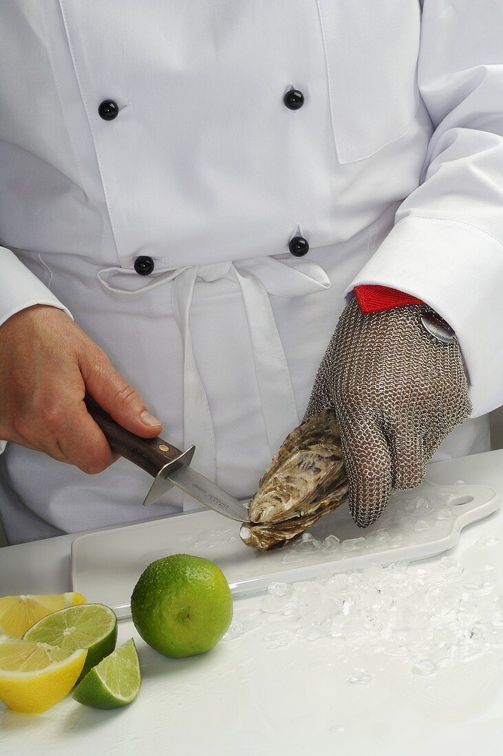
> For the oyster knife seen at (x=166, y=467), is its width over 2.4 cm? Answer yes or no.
Yes
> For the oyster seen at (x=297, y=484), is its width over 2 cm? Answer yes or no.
Yes
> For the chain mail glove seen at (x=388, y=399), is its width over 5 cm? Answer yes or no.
Yes
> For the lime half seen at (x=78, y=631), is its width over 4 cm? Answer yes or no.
Yes
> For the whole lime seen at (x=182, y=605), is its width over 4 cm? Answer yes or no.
Yes
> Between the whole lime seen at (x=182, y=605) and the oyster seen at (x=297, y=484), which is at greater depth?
The oyster
